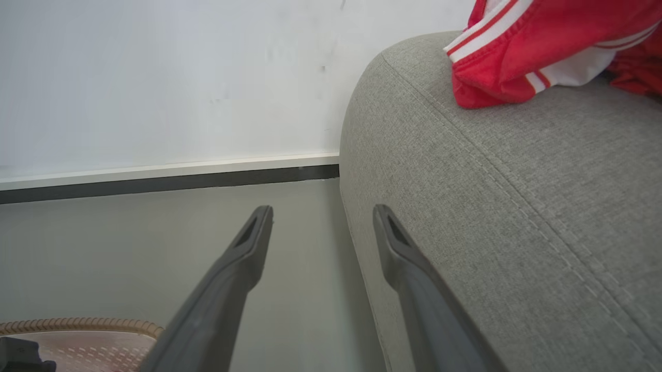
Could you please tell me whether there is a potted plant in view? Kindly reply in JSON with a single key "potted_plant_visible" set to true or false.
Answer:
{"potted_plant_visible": false}
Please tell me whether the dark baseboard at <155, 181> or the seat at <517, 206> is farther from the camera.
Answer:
the dark baseboard
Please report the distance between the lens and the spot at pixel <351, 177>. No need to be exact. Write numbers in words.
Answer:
thirty-two centimetres
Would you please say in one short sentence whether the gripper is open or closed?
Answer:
The gripper is open.
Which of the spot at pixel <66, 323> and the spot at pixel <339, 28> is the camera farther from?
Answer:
the spot at pixel <339, 28>
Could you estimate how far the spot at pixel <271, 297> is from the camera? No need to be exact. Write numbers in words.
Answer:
forty-two centimetres
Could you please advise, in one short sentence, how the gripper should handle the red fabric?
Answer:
Pinch a loose fold of the fabric and lift it slowly so that it doesn't snag or slip.
